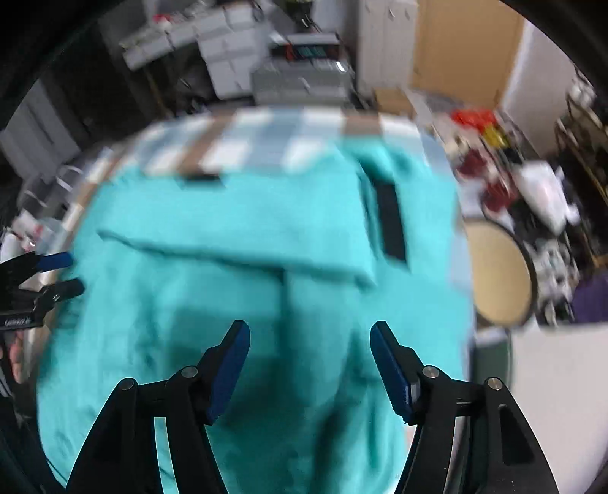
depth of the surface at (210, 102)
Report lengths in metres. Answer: 1.075 m
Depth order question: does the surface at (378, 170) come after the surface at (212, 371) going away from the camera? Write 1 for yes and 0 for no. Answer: 1
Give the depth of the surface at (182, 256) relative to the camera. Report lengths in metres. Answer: 0.163 m
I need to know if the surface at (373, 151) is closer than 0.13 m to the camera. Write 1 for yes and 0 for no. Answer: 0
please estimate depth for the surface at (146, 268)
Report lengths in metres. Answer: 0.161 m
